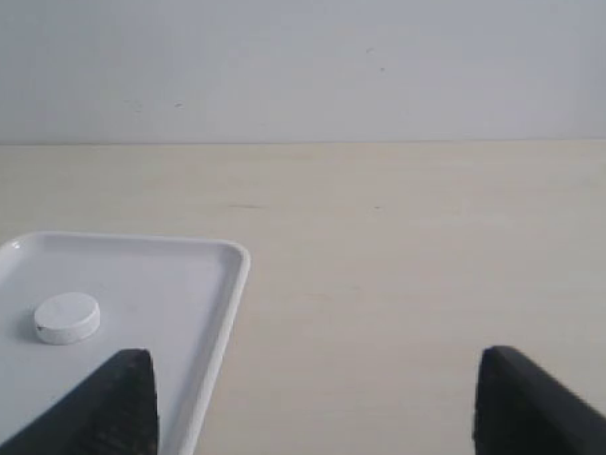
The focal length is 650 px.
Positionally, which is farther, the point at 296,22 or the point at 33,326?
the point at 296,22

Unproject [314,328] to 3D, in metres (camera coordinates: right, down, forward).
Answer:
(0.008, 0.067, 0.435)

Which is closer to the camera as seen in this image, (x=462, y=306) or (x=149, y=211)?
(x=462, y=306)

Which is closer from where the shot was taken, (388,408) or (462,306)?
(388,408)

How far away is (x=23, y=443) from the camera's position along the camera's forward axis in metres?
0.09

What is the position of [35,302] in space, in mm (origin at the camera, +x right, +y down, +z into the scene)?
(-185, 51, 460)

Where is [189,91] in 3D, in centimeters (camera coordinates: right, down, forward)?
(-11.4, -13.6, 65.8)

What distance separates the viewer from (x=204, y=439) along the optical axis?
357 mm

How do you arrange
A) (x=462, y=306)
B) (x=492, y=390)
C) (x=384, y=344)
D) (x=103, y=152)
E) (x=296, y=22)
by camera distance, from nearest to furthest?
1. (x=492, y=390)
2. (x=384, y=344)
3. (x=462, y=306)
4. (x=296, y=22)
5. (x=103, y=152)

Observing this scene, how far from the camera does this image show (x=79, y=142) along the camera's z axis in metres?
0.69

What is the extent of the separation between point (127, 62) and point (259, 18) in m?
0.14

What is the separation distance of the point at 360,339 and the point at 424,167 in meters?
0.27

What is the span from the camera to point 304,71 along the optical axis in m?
0.65

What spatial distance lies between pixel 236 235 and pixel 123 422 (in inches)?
17.25

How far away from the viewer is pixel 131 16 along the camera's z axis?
0.61 metres

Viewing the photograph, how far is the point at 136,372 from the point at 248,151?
58.1 centimetres

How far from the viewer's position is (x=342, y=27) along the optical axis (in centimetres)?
62.0

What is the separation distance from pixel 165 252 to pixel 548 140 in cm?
42.6

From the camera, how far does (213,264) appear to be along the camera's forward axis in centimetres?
49.8

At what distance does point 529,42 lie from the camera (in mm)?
630

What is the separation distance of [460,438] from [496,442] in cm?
26.7

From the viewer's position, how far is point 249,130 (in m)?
0.68

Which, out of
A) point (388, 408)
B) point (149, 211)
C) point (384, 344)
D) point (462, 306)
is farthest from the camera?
point (149, 211)
